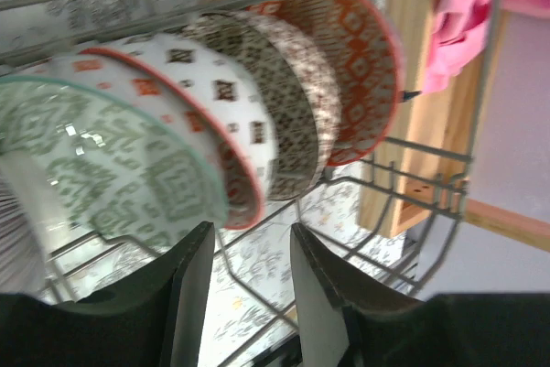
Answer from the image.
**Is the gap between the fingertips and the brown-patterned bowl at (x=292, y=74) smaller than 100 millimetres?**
yep

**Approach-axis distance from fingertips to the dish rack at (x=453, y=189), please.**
I'd say 88 millimetres.

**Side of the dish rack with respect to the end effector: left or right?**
Right, I think.

